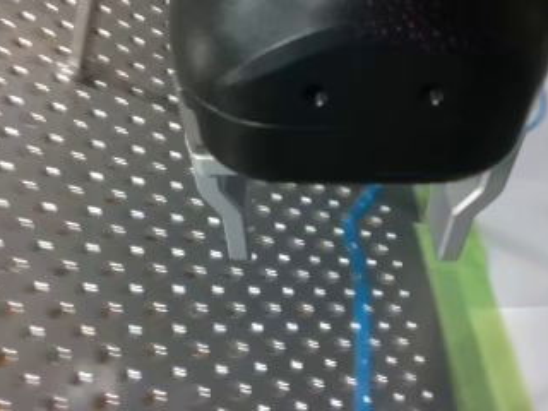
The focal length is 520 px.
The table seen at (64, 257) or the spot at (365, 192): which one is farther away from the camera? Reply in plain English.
The spot at (365, 192) sits farther back.
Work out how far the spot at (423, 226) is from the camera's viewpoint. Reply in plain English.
35.0 cm or so.
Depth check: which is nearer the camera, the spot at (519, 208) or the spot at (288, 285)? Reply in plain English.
the spot at (288, 285)
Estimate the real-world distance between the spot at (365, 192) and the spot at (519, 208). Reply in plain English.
They're about 15.1 cm apart.
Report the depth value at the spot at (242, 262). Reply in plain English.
Roughly 28.0 cm from the viewpoint.
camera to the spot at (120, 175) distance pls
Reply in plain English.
27.7 cm from the camera.
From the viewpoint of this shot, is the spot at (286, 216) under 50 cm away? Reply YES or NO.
YES
